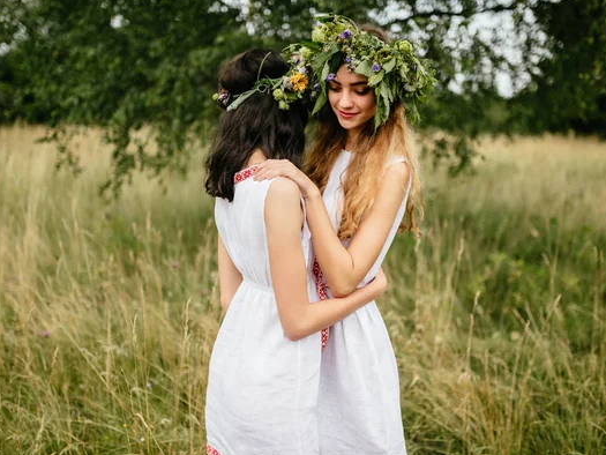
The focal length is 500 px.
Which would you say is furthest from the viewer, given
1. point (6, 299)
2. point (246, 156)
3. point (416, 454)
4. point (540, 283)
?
point (540, 283)

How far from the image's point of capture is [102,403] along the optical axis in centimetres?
260

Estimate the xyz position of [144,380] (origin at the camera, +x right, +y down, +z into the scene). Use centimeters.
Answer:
(-92, 89, 292)

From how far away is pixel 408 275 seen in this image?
175 inches

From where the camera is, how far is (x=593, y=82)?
4.41 m

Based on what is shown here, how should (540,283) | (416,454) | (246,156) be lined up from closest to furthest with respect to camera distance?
1. (246,156)
2. (416,454)
3. (540,283)

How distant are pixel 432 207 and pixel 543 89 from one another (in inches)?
59.2

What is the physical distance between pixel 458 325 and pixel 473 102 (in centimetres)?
227

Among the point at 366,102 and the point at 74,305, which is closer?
the point at 366,102

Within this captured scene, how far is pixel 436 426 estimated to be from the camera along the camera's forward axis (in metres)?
2.68

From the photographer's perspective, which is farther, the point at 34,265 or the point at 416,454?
the point at 34,265

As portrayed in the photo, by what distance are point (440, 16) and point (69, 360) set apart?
3.60 metres

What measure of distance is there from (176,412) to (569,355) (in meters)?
2.28

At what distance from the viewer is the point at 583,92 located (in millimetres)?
4681

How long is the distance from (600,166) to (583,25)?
5280 millimetres

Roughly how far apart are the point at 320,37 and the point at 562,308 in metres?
3.14

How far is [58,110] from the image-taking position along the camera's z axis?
4.32 meters

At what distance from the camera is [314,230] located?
151cm

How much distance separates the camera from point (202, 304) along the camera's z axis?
3.68 meters

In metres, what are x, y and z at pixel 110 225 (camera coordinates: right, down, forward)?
(-1.83, -0.02, 4.78)

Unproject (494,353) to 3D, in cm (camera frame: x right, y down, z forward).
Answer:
(126, 83, 331)

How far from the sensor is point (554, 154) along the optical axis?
10027 mm

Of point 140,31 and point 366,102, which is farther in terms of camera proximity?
point 140,31
